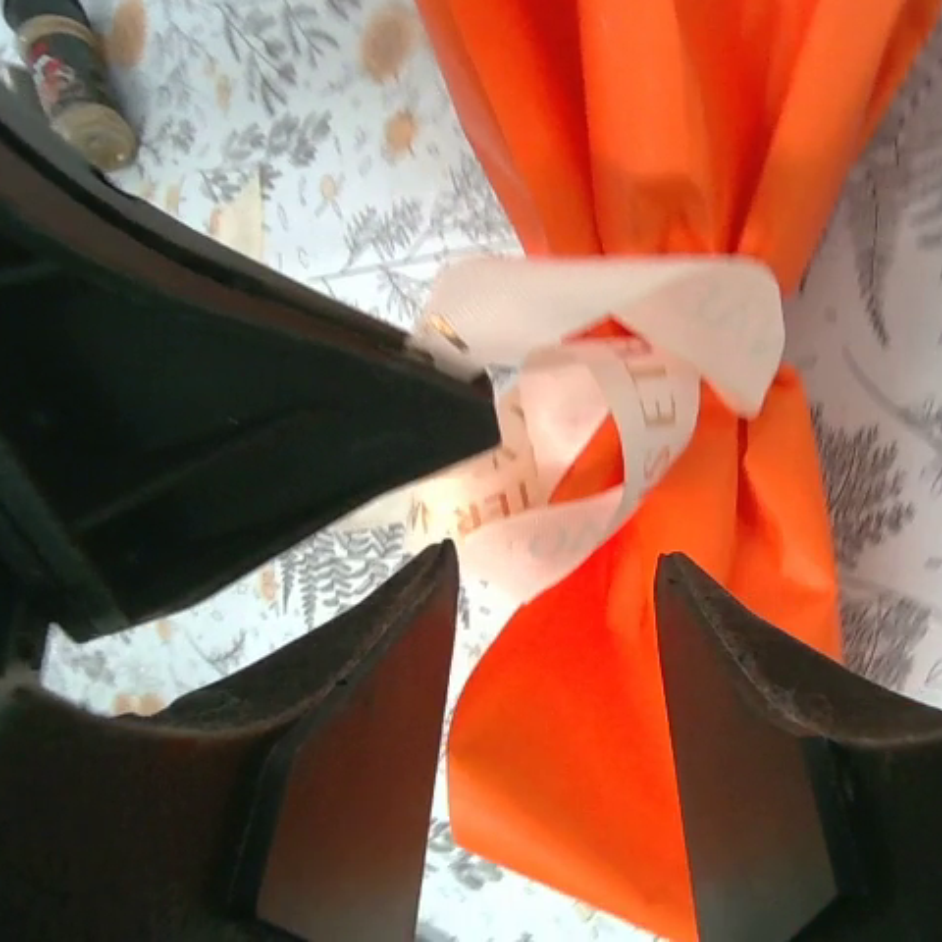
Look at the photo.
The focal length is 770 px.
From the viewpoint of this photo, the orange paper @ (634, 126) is 17cm away.
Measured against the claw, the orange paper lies right.
